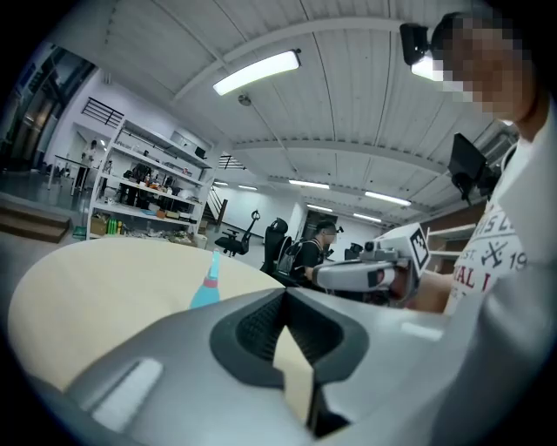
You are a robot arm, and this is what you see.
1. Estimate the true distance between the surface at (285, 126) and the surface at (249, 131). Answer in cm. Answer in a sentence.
Taking depth into account, the surface at (285, 126) and the surface at (249, 131) are 91.4 cm apart.
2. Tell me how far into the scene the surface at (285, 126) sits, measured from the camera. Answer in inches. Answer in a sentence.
From the lens, the surface at (285, 126) is about 85.1 in away.
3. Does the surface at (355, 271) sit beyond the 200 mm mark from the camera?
no
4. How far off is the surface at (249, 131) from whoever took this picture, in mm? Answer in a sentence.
The surface at (249, 131) is at a depth of 2538 mm.
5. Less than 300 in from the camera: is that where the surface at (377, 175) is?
yes
